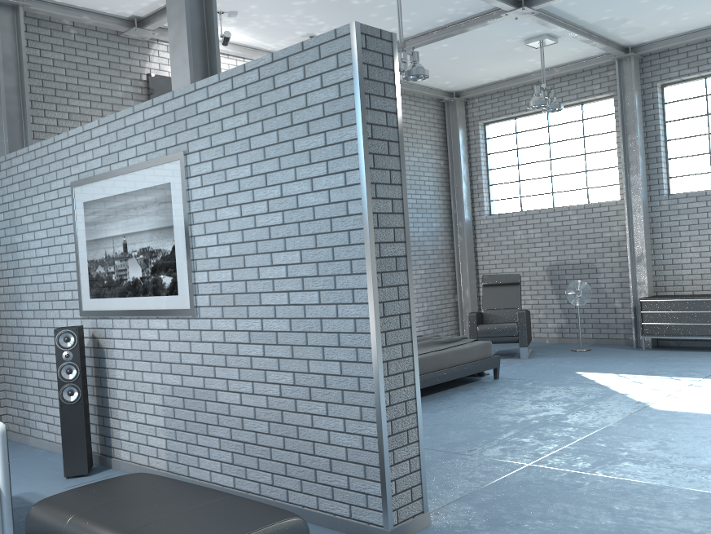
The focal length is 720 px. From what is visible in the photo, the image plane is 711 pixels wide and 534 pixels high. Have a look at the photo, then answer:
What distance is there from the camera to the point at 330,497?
371 centimetres

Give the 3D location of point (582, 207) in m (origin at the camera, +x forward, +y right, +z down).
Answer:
(10.39, 3.27, -0.86)

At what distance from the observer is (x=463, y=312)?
11615mm

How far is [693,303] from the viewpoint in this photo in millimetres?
8917

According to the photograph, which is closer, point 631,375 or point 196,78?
point 196,78

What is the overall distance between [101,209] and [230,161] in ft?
4.88

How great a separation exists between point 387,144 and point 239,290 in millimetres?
1243

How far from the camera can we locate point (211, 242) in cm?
430

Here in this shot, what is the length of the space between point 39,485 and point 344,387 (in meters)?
2.61

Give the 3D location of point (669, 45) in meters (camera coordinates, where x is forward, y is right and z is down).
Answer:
(9.25, 4.01, -2.83)

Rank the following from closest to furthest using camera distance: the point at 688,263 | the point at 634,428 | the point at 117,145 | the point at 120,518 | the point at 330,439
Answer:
the point at 120,518 < the point at 330,439 < the point at 117,145 < the point at 634,428 < the point at 688,263

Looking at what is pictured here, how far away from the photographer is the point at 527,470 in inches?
176

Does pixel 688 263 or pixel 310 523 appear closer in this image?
pixel 310 523

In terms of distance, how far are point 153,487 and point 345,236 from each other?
152cm

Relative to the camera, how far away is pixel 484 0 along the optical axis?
23.5 ft

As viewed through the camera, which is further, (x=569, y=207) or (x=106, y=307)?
(x=569, y=207)

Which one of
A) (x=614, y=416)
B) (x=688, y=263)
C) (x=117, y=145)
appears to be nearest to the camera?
(x=117, y=145)

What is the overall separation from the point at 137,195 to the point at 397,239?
2.08 metres

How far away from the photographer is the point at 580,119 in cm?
1057

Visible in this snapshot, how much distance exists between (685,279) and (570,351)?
5.76 ft

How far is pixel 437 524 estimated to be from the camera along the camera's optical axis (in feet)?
12.0

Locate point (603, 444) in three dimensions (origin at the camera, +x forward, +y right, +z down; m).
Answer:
(4.96, 1.71, 1.22)

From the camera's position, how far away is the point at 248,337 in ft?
13.5
